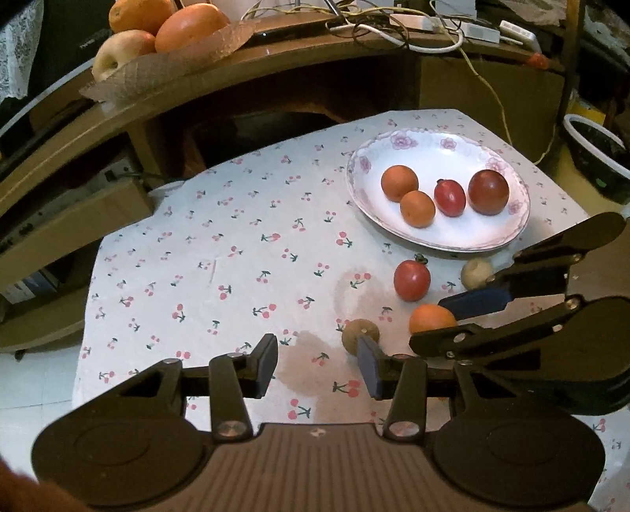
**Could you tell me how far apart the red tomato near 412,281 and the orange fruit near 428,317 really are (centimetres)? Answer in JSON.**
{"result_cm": 3.5}

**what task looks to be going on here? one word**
Sorting

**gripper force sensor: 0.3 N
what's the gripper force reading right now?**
0.3 N

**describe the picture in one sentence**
A gripper's black jaws reach over a table with a cherry-print cloth, where small round produce sits on the cloth and on a white plate, with a second black gripper at the right and a wooden desk behind.

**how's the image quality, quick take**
Somewhat soft, uneven indoor lighting

